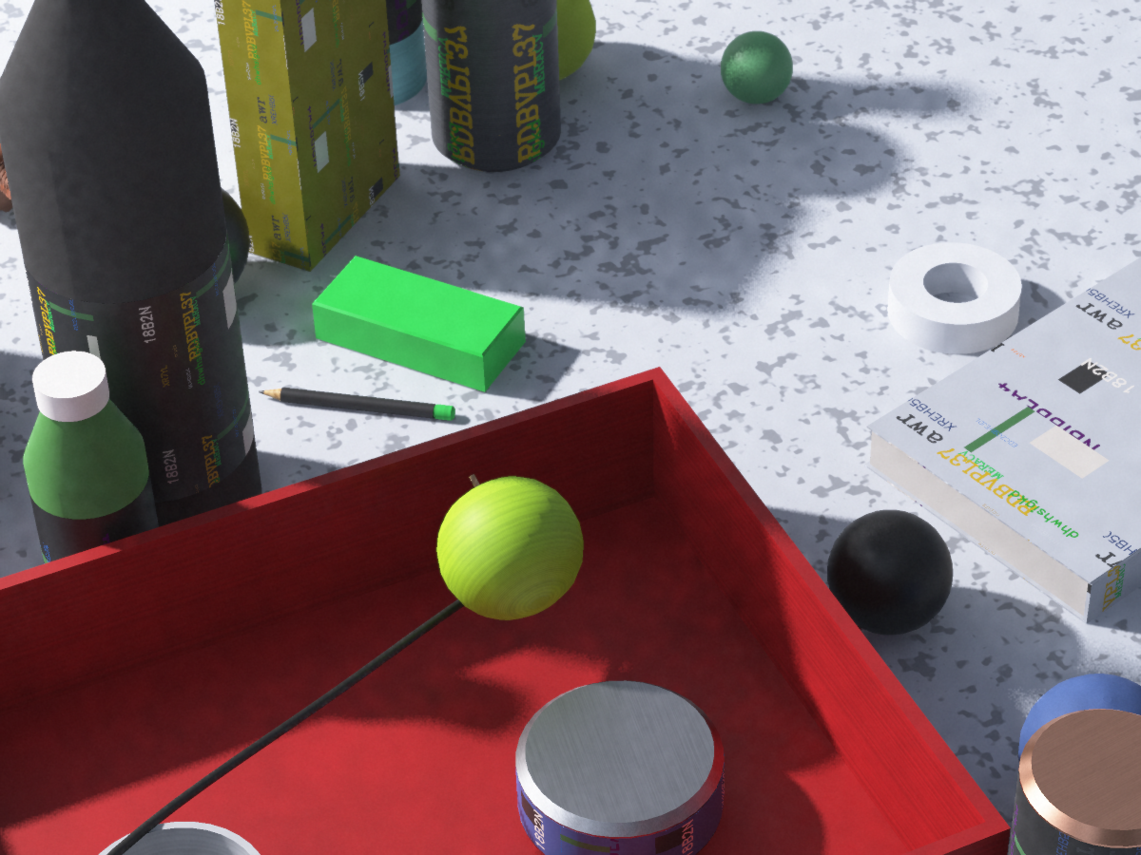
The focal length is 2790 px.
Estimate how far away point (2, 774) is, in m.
1.180
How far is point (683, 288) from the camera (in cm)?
141.8
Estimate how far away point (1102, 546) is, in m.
1.234
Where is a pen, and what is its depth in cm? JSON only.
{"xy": [362, 403], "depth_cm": 134.8}
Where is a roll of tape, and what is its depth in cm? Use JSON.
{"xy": [951, 318], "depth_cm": 136.4}
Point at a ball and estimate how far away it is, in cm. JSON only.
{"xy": [890, 572], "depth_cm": 119.5}
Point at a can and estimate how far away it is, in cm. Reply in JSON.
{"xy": [620, 772], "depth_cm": 112.6}
